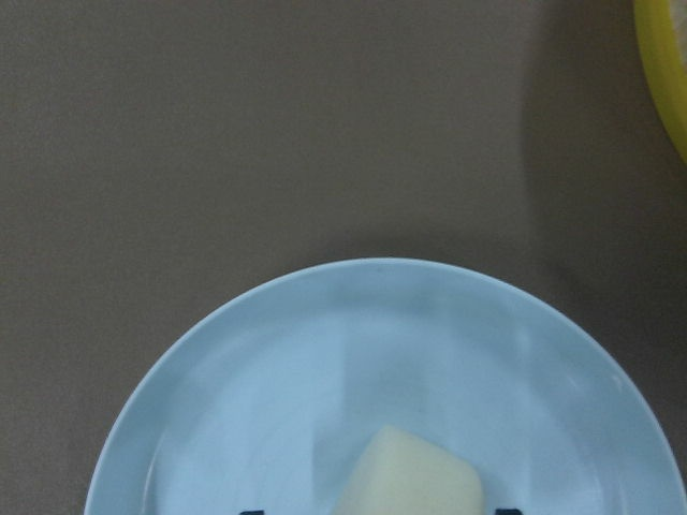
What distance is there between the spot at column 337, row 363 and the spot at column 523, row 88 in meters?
I'd say 0.12 meters.
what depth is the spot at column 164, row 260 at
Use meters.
Somewhere near 0.18 meters.
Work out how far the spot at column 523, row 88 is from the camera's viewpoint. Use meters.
Approximately 0.18 meters.
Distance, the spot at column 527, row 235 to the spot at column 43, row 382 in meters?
Roughly 0.18 meters.
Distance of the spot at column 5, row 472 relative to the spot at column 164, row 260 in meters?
Around 0.10 meters, point to point.
